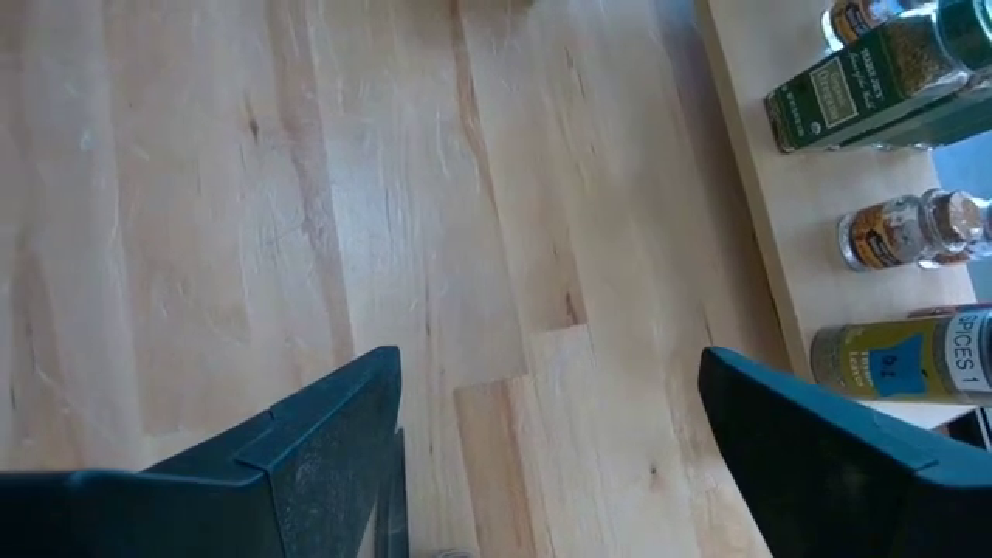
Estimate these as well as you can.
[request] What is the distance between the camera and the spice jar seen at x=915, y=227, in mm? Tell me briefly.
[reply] Estimated at 287 mm.
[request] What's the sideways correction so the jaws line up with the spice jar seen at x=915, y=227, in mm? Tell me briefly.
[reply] Roughly 226 mm to the right for the spice jar seen at x=915, y=227.
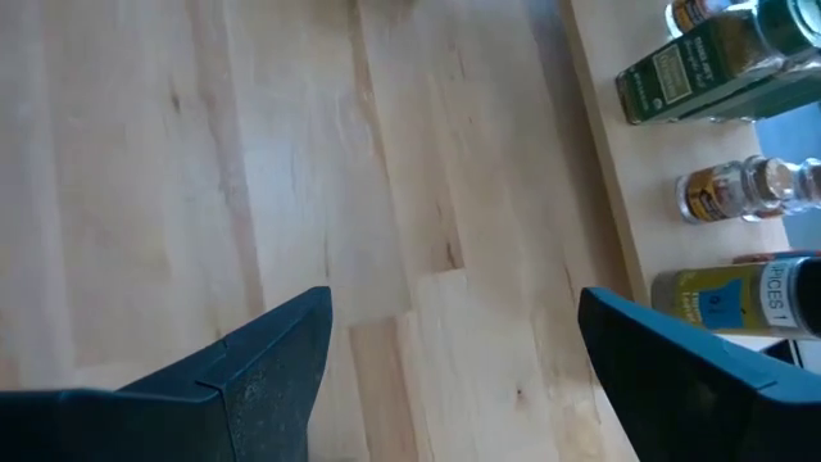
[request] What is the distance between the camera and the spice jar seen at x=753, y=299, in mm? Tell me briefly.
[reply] Estimated at 231 mm.
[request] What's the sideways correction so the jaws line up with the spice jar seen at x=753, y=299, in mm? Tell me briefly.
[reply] Roughly 178 mm to the right for the spice jar seen at x=753, y=299.
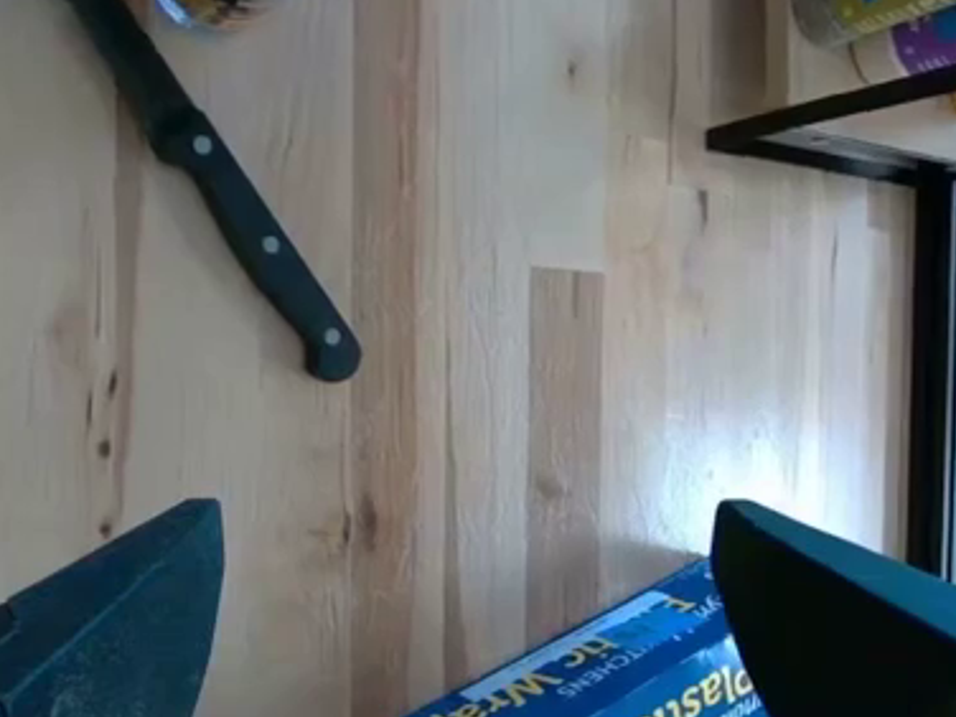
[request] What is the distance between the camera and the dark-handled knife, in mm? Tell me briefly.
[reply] Estimated at 267 mm.
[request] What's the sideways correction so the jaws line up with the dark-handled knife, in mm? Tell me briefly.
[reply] Roughly 79 mm to the left for the dark-handled knife.
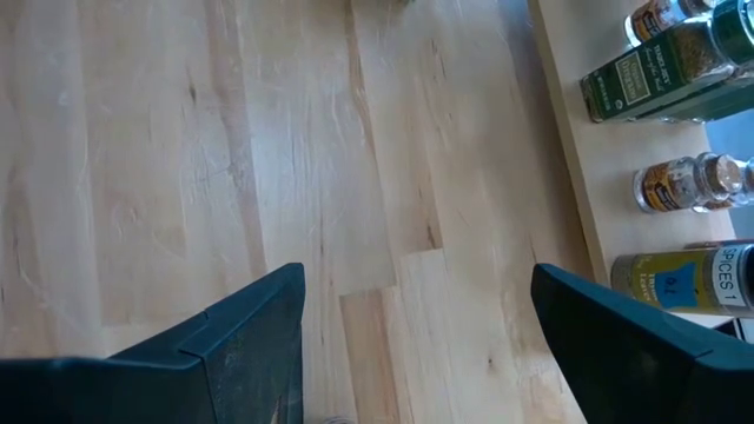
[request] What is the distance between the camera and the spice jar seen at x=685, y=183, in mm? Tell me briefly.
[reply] Estimated at 293 mm.
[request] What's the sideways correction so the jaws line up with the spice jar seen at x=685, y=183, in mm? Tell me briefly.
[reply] Roughly 223 mm to the right for the spice jar seen at x=685, y=183.
